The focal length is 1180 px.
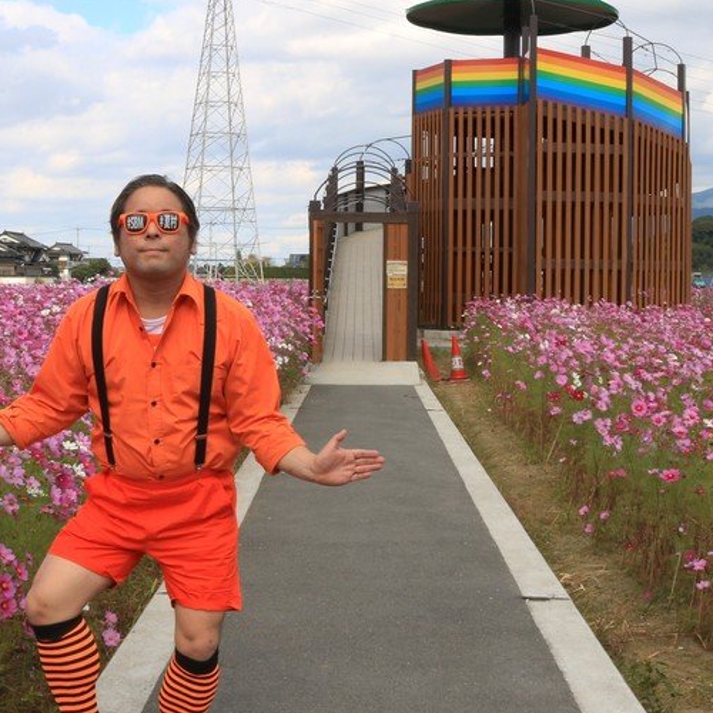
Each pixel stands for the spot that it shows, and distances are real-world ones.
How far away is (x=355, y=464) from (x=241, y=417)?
1.26ft

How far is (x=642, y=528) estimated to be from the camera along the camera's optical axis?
6734 millimetres

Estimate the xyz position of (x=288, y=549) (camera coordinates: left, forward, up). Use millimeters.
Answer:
(393, 6881, -1118)

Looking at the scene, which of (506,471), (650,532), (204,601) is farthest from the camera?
(506,471)

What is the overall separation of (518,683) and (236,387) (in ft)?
6.59

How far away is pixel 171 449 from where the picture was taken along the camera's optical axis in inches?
135

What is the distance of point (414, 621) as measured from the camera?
5.55 m

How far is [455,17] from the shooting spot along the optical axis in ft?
84.6

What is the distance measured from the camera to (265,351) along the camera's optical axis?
11.8ft

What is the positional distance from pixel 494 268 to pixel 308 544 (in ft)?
49.0

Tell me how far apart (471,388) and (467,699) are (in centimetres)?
1152

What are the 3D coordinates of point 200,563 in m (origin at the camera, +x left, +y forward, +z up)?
(0.46, 3.47, -0.61)

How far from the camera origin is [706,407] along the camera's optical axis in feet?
22.8

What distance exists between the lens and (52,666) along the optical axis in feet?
11.3

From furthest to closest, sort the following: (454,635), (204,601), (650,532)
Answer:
1. (650,532)
2. (454,635)
3. (204,601)

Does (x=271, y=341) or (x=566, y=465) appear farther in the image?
(x=271, y=341)

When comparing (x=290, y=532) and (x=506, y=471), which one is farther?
(x=506, y=471)

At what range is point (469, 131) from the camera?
21.6 m

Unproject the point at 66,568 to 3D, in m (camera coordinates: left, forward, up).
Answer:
(0.84, 3.44, -0.61)

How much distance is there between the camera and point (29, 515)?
17.8 ft

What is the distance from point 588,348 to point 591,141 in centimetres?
1301

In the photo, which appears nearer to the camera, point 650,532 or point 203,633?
point 203,633
